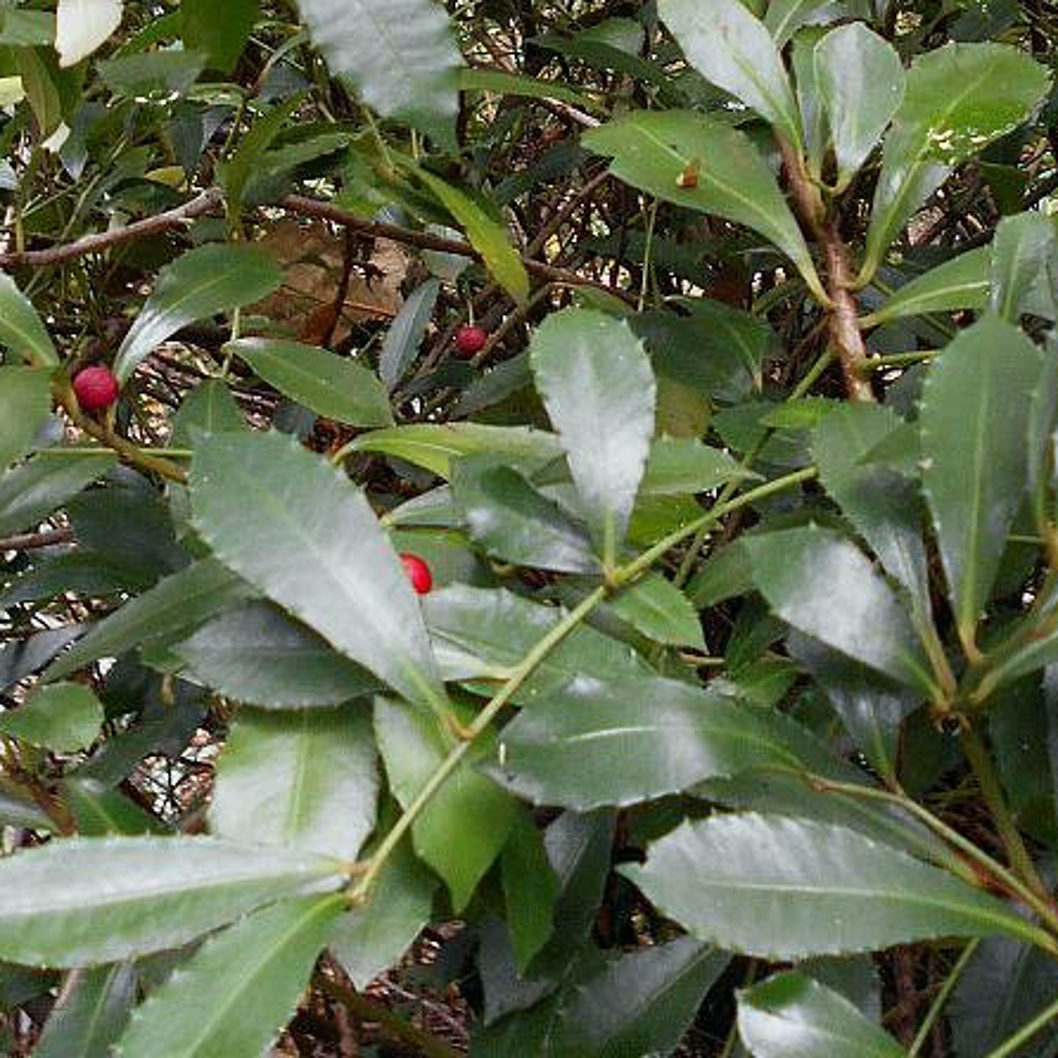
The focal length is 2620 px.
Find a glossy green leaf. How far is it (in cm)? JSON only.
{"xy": [810, 890], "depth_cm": 37.7}
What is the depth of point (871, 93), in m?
0.508
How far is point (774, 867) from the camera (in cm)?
37.9
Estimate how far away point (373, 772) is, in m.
0.413
